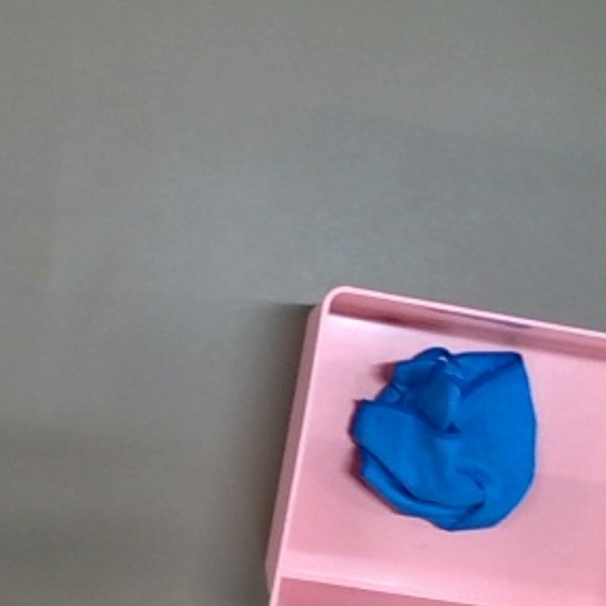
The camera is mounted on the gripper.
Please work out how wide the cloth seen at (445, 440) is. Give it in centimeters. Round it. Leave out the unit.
14
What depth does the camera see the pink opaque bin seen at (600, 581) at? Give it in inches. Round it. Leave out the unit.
26
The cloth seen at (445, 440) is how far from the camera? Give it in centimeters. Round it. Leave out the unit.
60
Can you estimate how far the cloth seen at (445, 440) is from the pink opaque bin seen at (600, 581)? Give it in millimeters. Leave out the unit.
209
